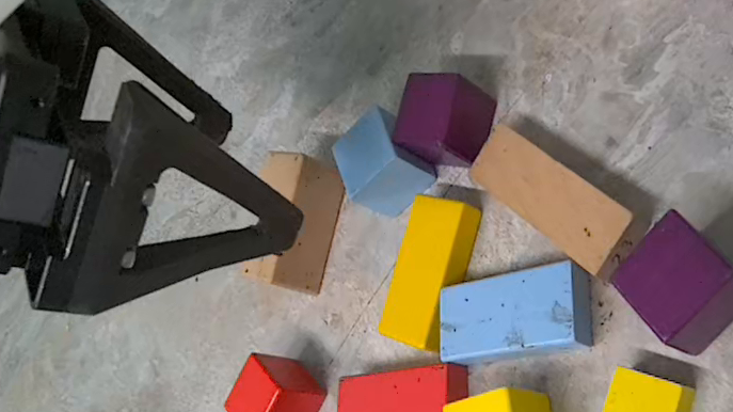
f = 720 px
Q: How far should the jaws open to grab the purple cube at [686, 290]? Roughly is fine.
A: 4 centimeters
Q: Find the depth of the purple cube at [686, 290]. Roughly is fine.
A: 22 centimeters
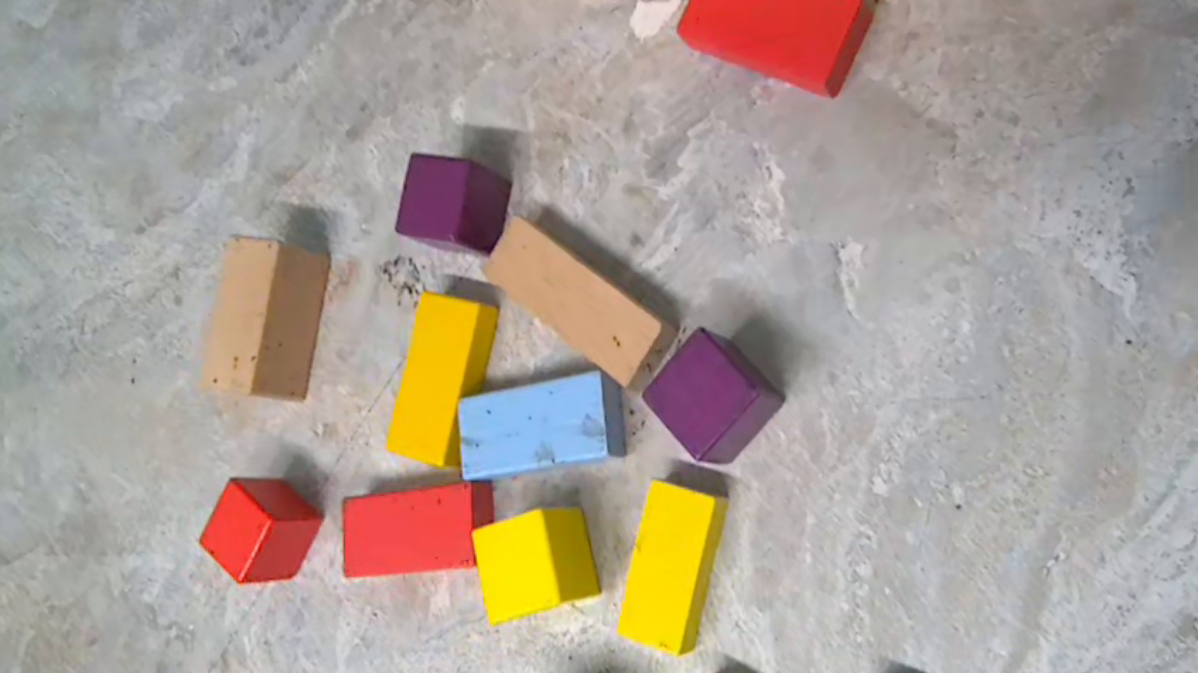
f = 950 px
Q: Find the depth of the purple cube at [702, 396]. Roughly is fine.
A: 30 centimeters
